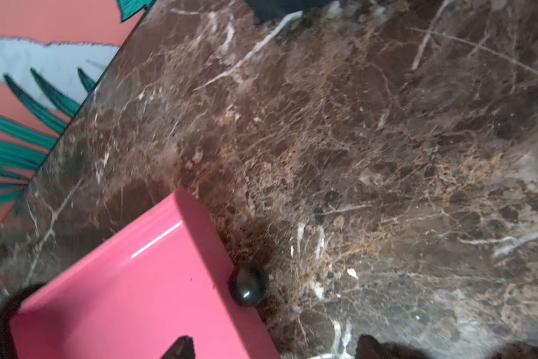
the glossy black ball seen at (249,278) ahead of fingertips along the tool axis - 7.8 cm
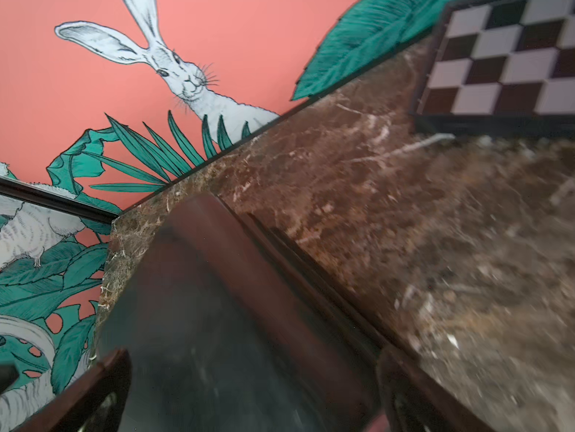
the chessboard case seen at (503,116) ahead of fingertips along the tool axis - 16.9 cm
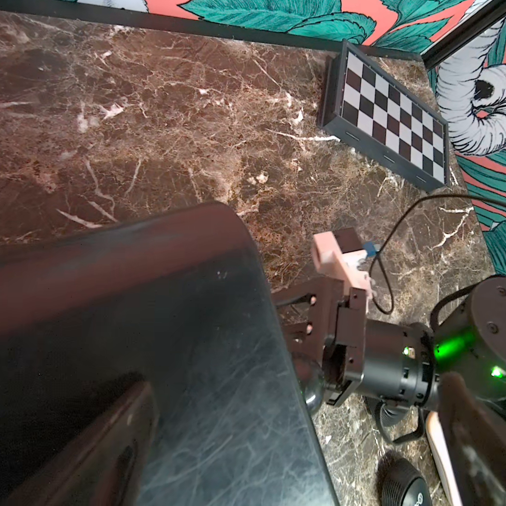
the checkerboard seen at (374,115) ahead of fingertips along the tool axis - 39.9 cm
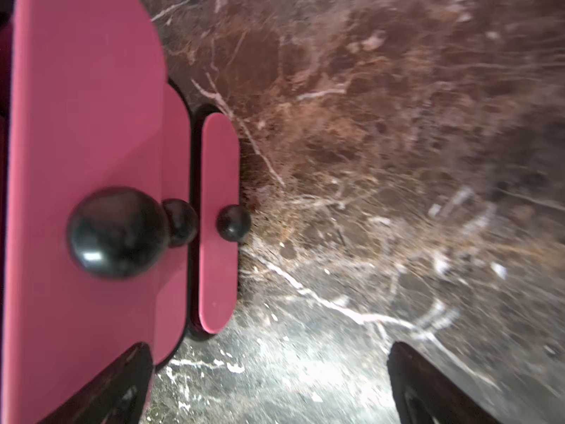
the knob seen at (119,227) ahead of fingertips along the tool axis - 0.8 cm
